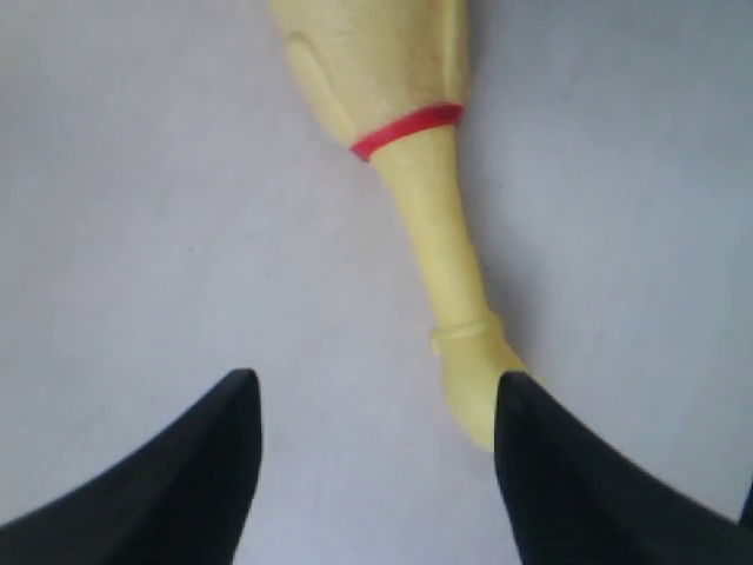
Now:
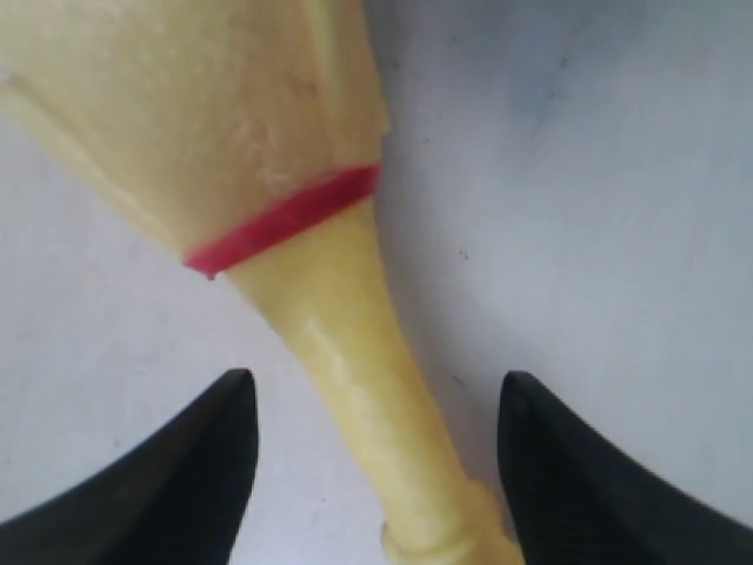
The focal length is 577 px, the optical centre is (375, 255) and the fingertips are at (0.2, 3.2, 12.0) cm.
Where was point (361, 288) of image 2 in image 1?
[445, 170]
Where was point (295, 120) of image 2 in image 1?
[429, 74]
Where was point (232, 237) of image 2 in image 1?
[384, 127]
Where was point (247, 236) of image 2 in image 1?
[392, 127]
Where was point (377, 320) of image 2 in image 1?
[449, 191]
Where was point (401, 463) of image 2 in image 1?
[451, 272]
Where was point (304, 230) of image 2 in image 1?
[421, 130]
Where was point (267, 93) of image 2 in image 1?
[418, 57]
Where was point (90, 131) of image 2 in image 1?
[330, 65]
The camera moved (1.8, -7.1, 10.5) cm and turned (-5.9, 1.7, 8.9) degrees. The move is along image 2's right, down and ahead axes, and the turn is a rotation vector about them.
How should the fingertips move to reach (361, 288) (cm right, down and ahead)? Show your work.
Match in image 1: (445, 170)
Lens distortion: small
Corrected for the turn = (445, 170) rotated by (5.9, -1.7, -8.9) degrees = (410, 100)
Parallax in y = 100 − 288 = -188 px
Pixels from centre = 100 − 255 = -155 px
Depth = (focal length × move down − pixels from centre × move ahead) ÷ parallax = (577 × (-7.1) − (-155) × 10.5) ÷ (-188) = (-4096.7 − (-1627.5)) ÷ (-188) = -2469.2 ÷ (-188) = 13.1 cm
Right of the camera = (x − centre x) × depth ÷ focal length = (361 − 375) × 13.1 ÷ 577 = -0.3 cm
Down from the camera = (y − centre y) × depth ÷ focal length = (288 − 255) × 13.1 ÷ 577 = 0.7 cm
From the fingertips = (right, down, depth) − fingertips = (-0.3, 0.7, 13.1) − (0.2, 3.2, 12.0) = (-0.5, -2.5, 1.1) cm
Is that point where the fingertips would close? no
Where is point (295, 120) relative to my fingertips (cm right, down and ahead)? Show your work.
Match in image 1: (429, 74)
Lens distortion: small
Corrected for the turn = (429, 74) rotated by (5.9, -1.7, -8.9) degrees = (379, 2)
Parallax in y = 2 − 120 = -118 px
Pixels from centre = 2 − 255 = -253 px
Depth = (focal length × move down − pixels from centre × move ahead) ÷ parallax = (577 × (-7.1) − (-253) × 10.5) ÷ (-118) = (-4096.7 − (-2656.5)) ÷ (-118) = -1440.2 ÷ (-118) = 12.2 cm
Right of the camera = (x − centre x) × depth ÷ focal length = (295 − 375) × 12.2 ÷ 577 = -1.7 cm
Down from the camera = (y − centre y) × depth ÷ focal length = (120 − 255) × 12.2 ÷ 577 = -2.9 cm
From the fingertips = (right, down, depth) − fingertips = (-1.7, -2.9, 12.2) − (0.2, 3.2, 12.0) = (-1.9, -6.1, 0.2) cm
Is that point where the fingertips would close? no
